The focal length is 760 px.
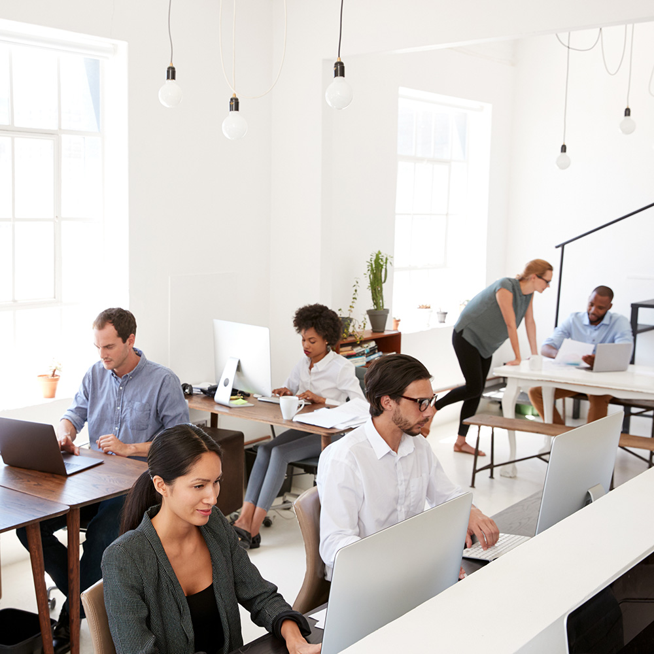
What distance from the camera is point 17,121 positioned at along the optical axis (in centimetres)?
403

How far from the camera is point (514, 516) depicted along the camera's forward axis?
268 centimetres

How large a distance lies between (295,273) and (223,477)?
64.5 inches

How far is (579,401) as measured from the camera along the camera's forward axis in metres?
7.27

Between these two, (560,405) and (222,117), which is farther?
(560,405)

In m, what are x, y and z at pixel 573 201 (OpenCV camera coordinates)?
(2.33, -1.19, 7.18)

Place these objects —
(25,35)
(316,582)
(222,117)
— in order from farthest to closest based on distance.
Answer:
(222,117) > (25,35) > (316,582)

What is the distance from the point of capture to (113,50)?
14.3 feet

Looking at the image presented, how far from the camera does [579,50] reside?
23.0ft

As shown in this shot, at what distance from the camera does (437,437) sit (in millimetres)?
6637

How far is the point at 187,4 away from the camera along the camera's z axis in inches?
181

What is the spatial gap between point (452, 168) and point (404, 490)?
524cm

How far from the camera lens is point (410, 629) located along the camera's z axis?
120 centimetres

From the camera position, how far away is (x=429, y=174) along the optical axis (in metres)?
6.98

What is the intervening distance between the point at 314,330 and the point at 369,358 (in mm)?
1157

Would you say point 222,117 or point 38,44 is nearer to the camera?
point 38,44

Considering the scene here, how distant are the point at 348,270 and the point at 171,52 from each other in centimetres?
211

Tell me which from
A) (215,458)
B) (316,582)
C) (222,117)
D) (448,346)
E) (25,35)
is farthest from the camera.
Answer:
(448,346)

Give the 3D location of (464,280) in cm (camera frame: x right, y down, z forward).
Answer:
(136, -45, 748)

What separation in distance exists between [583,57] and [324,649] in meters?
6.83

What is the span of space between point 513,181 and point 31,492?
19.5 feet

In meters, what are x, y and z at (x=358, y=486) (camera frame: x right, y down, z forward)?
(0.10, 0.51, 2.40)

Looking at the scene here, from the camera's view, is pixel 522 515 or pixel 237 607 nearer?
pixel 237 607
